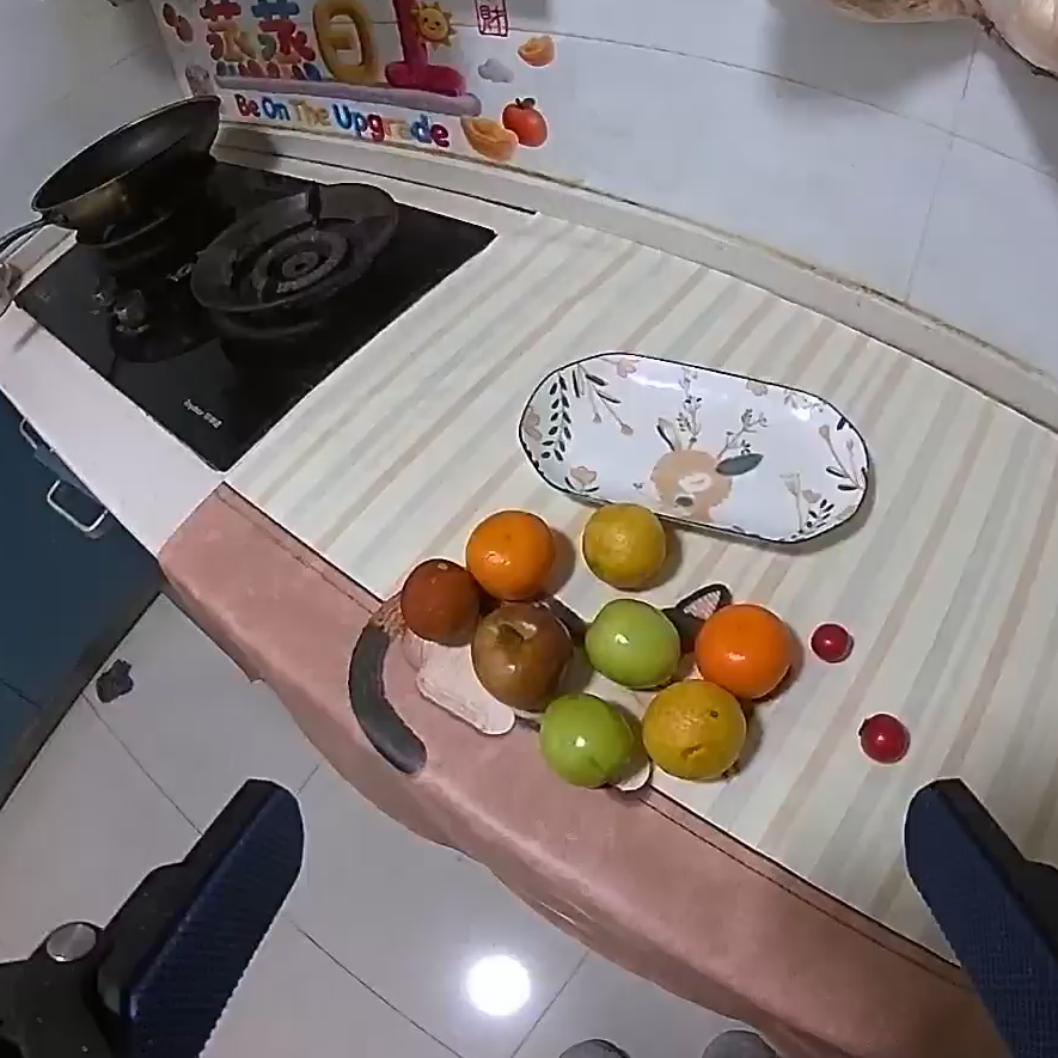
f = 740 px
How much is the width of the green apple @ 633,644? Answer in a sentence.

The real-world width of the green apple @ 633,644 is close to 2.4 in.

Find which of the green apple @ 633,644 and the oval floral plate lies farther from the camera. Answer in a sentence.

Depth comparison of the green apple @ 633,644 and the oval floral plate: the farther is the oval floral plate.

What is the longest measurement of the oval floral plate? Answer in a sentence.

The estimated length of the oval floral plate is 11.1 in.

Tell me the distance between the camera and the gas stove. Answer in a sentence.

The camera sees the gas stove at a depth of 26.3 in.

